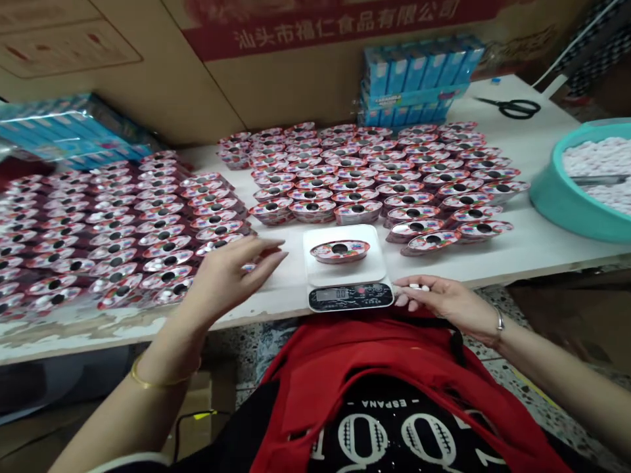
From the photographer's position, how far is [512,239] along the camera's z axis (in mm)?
374

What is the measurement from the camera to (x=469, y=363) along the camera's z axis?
28.4 centimetres

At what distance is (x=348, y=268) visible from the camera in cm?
35.4

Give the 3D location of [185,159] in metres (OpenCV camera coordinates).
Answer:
(-0.361, -0.284, 0.610)

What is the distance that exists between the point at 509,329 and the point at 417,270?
183 mm

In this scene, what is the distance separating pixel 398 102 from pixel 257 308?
628 millimetres

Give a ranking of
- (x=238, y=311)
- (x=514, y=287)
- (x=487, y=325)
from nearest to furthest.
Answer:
(x=487, y=325) → (x=238, y=311) → (x=514, y=287)

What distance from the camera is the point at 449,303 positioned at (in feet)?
0.760

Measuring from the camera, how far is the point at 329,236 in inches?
15.45

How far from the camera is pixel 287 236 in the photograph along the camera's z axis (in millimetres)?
417

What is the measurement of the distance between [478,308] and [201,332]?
11.69 inches

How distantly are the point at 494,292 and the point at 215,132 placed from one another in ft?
4.429

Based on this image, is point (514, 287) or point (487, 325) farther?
point (514, 287)

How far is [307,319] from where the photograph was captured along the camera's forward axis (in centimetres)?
42.2

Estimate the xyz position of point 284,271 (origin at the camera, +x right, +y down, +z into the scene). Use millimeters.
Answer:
(-57, 89, 400)

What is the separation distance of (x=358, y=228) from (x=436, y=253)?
0.528 feet

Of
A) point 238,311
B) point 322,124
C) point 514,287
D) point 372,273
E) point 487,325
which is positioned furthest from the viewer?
point 514,287

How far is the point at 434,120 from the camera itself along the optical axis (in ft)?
1.608

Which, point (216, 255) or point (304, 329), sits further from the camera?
point (304, 329)

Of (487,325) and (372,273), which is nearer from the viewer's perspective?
(487,325)

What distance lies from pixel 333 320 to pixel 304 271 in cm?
14.4

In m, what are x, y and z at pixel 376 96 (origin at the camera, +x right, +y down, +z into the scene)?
(0.126, -0.380, 0.415)

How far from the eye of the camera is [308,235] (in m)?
0.404
